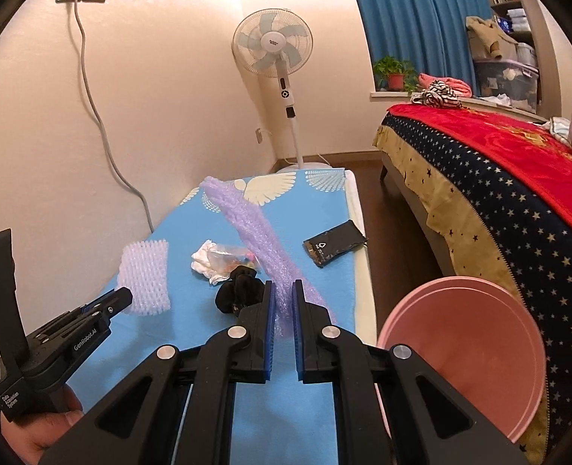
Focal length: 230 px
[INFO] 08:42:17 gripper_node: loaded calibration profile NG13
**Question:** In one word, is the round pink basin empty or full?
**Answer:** Empty

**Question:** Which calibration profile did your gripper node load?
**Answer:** The gripper node loaded calibration profile NG13.

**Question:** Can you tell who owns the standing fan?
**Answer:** No, I can't tell who owns the fan from this photo.

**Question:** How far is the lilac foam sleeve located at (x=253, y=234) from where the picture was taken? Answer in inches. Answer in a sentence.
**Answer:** The z-distance from the camera to the lilac foam sleeve located at (x=253, y=234) is 6.1 inches.

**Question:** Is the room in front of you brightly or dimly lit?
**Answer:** Fairly brightly lit

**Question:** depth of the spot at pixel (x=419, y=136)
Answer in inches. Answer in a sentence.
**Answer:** The distance from the camera to the spot at pixel (x=419, y=136) is 22.3 inches.

